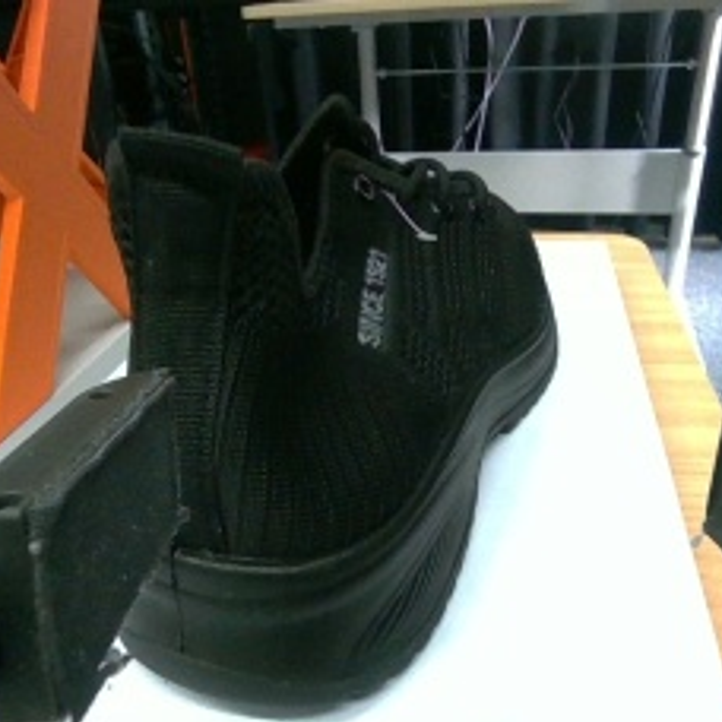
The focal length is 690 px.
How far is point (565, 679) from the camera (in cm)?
16.4
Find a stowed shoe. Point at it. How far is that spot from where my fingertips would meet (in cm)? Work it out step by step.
Where the fingertips would meet: pixel (430, 419), depth ~ 11.2 cm
Stowed shoe: pixel (356, 353), depth ~ 17.8 cm
Ahead = object depth - fingertip depth = 17.8 - 11.2 = 6.6 cm
Right of the fingertips ~ -1.4 cm
Down from the fingertips ~ -1.3 cm
Total distance = sqrt(ahead**2 + right**2 + down**2) = sqrt(6.6**2 + (-1.4)**2 + (-1.3)**2) = 6.9 cm
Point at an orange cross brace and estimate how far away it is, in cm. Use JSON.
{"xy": [11, 118], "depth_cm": 23.9}
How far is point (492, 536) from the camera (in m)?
0.21
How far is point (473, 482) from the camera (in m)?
0.21
